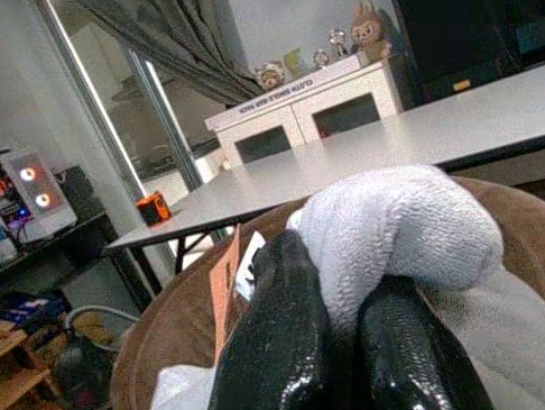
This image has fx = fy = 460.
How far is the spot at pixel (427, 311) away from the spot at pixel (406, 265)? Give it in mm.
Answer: 8 mm
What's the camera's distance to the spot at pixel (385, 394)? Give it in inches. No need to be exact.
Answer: 2 in
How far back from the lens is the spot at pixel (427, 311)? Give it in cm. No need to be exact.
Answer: 7 cm
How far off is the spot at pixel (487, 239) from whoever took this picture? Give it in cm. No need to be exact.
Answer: 7 cm
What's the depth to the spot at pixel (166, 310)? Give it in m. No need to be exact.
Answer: 0.85 m
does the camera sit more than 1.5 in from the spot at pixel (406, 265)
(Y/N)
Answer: Y
